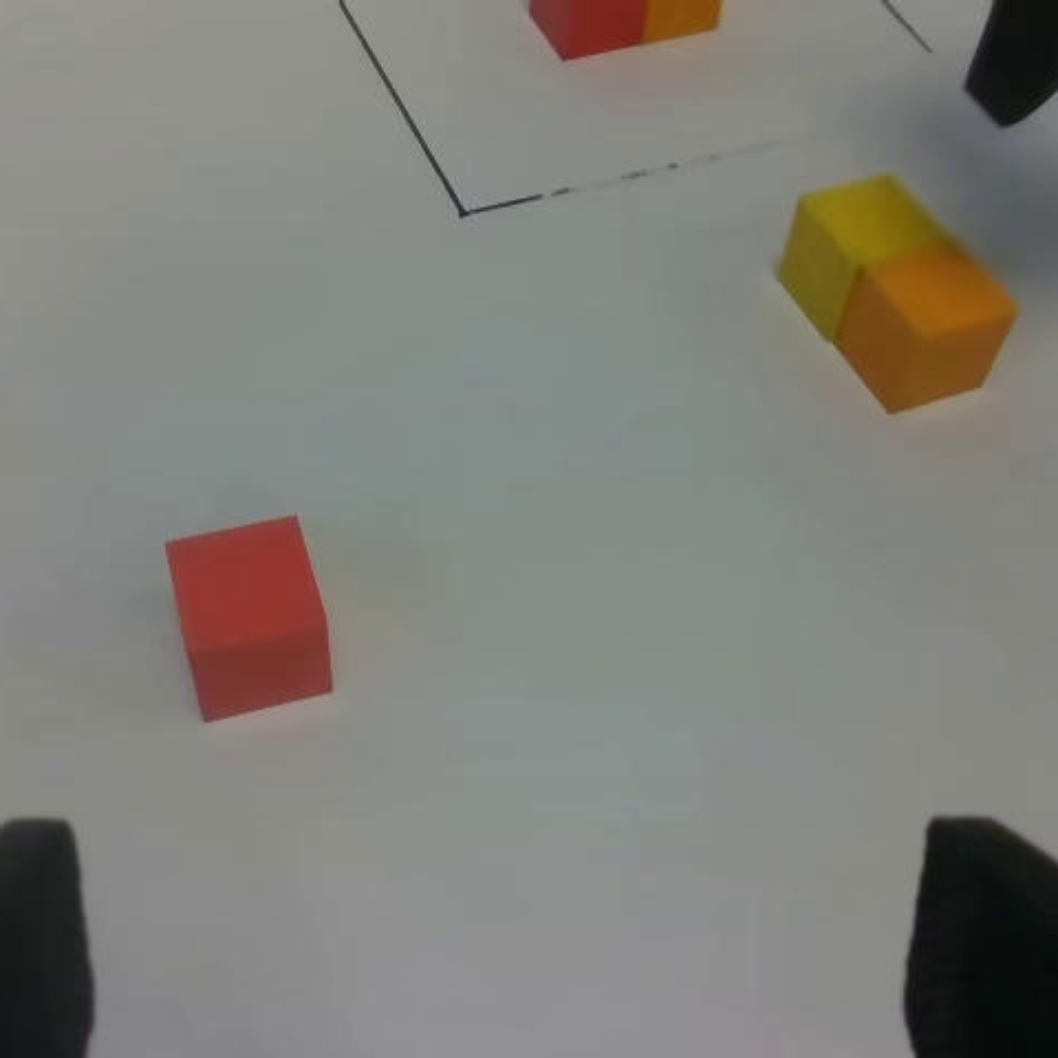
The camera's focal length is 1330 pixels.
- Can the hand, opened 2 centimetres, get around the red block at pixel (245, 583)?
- No.
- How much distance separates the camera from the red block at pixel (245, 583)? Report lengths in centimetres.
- Approximately 38.6 centimetres.
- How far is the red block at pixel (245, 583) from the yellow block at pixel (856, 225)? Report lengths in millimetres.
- 258 millimetres or so.
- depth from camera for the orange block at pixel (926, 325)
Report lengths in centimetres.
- The orange block at pixel (926, 325) sits about 45.5 centimetres away.
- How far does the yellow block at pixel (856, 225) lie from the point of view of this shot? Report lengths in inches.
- Around 19.0 inches.
